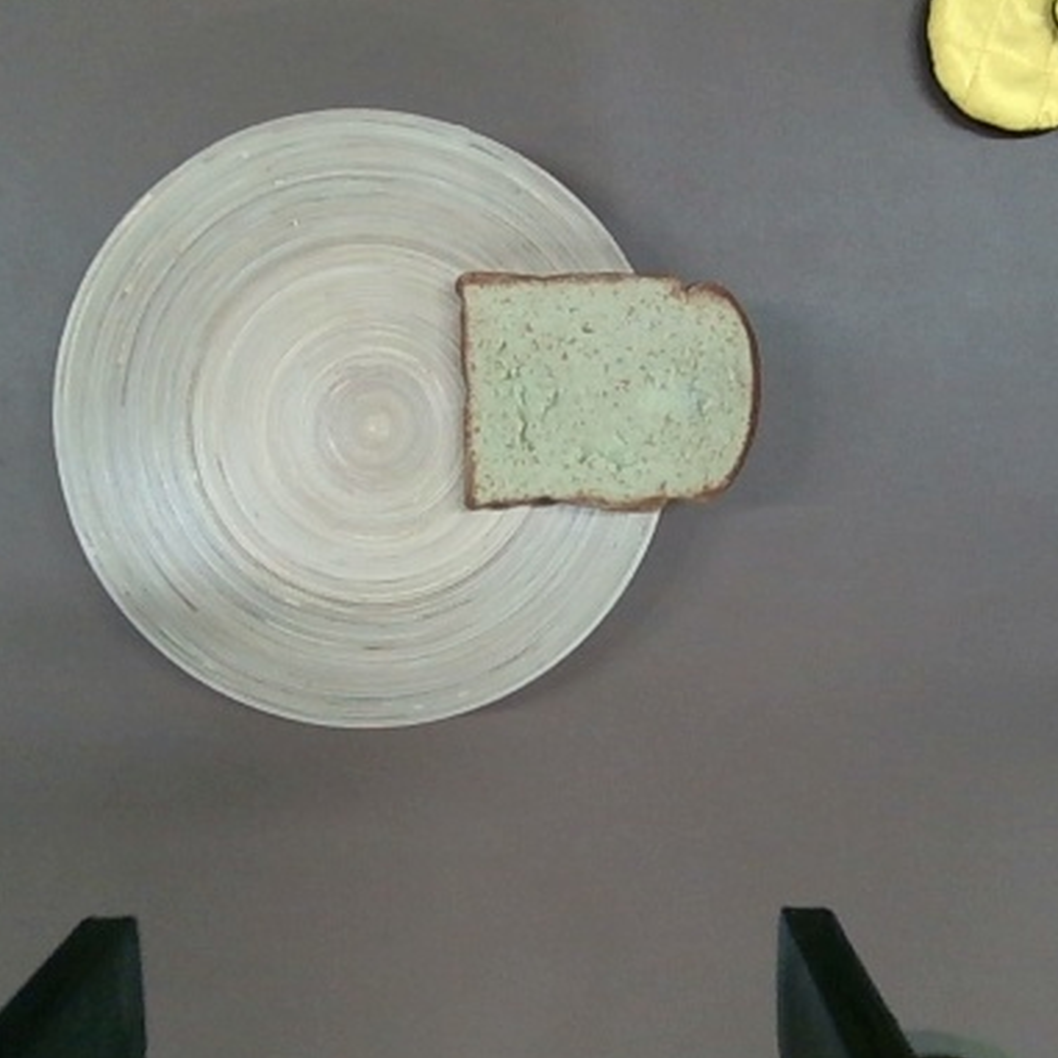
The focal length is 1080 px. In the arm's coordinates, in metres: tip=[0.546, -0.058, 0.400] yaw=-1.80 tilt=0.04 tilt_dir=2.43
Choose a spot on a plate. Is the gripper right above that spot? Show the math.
Plate: at (256, 367)
Spot straight below the gripper: (529, 551)
Error right in the picture ≈ -0.138 m
Error up in the picture ≈ 0.096 m
Picture right, in the arm's axes = (cos(yaw), sin(yaw)) = (cos(-1.80), sin(-1.80)) = (-0.227, -0.974)
Picture up, in the arm's axes = (-sin(yaw), cos(yaw)) = (0.974, -0.227)
Move = error right × picture right + error up × picture up = -0.138 × (-0.227, -0.974) + 0.096 × (0.974, -0.227) = (0.125, 0.113) m
New position = tip + move = (0.546, -0.058) + (0.125, 0.113) = (0.671, 0.055) m
Length of the move = √(0.125² + 0.113²) = 0.169 m
Lined up (within 0.02 m)? 0.169 ≥ 0.02, so no
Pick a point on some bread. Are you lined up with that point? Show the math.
Bread: at (609, 381)
Spot straight below the gripper: (529, 551)
Error right in the picture ≈ 0.040 m
Error up in the picture ≈ 0.085 m
Picture right, in the arm's axes = (cos(yaw), sin(yaw)) = (cos(-1.80), sin(-1.80)) = (-0.227, -0.974)
Picture up, in the arm's axes = (-sin(yaw), cos(yaw)) = (0.974, -0.227)
Move = error right × picture right + error up × picture up = 0.040 × (-0.227, -0.974) + 0.085 × (0.974, -0.227) = (0.074, -0.058) m
New position = tip + move = (0.546, -0.058) + (0.074, -0.058) = (0.620, -0.116) m
Length of the move = √(0.074² + (-0.058)²) = 0.094 m
Lined up (within 0.02 m)? 0.094 ≥ 0.02, so no
